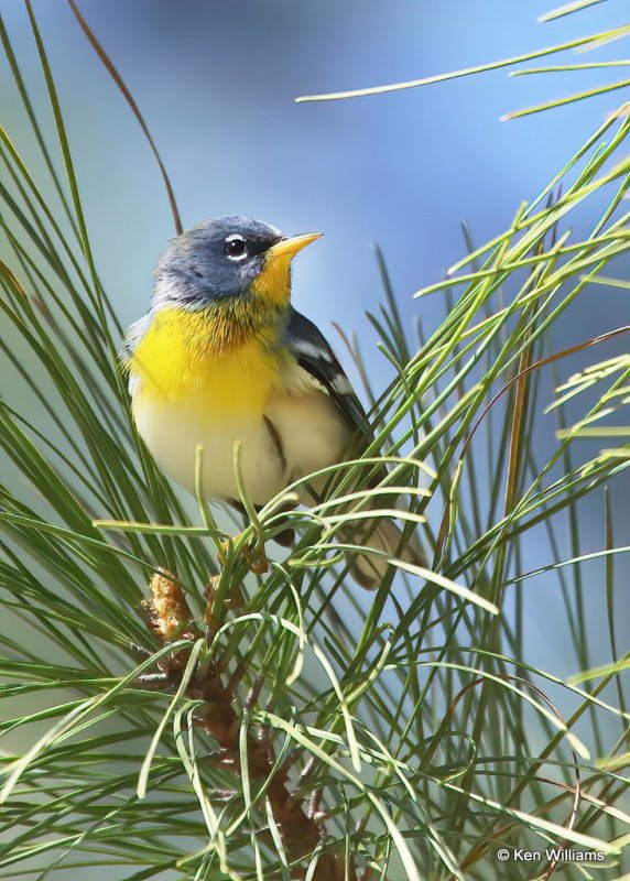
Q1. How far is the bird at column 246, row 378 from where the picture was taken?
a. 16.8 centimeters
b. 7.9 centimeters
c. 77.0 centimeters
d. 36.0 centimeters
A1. d

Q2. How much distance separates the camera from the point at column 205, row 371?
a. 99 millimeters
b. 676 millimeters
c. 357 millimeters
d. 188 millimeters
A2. c

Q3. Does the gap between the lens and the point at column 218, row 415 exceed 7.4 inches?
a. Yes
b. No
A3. a

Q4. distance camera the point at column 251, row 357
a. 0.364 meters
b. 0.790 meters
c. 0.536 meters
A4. a

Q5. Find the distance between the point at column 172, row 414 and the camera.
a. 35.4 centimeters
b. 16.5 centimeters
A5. a

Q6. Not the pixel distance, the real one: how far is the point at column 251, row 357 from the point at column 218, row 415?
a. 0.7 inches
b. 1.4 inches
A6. a

